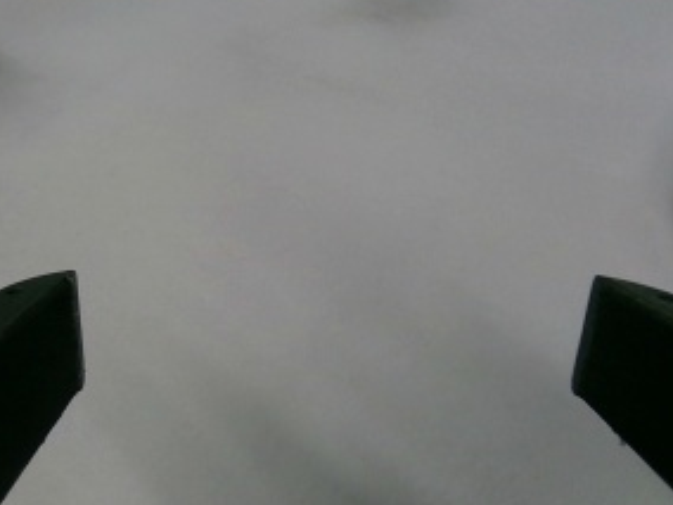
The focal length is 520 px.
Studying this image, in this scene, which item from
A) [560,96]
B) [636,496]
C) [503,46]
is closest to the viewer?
[636,496]

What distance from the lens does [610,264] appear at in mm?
189

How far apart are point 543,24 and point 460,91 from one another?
6.9cm

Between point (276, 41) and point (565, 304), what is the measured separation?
0.710 feet

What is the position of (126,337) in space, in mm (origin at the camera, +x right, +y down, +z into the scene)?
(-79, 32, 186)

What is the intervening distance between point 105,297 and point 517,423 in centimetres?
15.4

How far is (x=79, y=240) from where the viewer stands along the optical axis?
218 mm

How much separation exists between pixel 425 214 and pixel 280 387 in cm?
8.9

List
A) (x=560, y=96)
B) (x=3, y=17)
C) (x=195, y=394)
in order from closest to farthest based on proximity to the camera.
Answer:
(x=195, y=394) < (x=560, y=96) < (x=3, y=17)

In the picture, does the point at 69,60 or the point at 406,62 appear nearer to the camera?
the point at 406,62

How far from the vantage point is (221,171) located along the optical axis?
0.237 metres

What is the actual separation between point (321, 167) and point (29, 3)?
12.56 inches

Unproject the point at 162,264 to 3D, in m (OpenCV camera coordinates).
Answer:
(-0.072, 0.005, 0.206)

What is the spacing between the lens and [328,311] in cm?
18.6

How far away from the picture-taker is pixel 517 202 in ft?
0.687

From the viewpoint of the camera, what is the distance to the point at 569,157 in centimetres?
22.1

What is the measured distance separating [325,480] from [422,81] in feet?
0.634

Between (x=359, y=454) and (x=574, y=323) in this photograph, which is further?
(x=574, y=323)

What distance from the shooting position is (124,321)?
190 millimetres

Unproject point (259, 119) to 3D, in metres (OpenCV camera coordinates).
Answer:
(-0.039, -0.067, 0.258)

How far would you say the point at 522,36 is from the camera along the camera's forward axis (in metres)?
0.278

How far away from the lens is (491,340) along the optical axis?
17.5cm

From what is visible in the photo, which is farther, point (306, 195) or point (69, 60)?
point (69, 60)
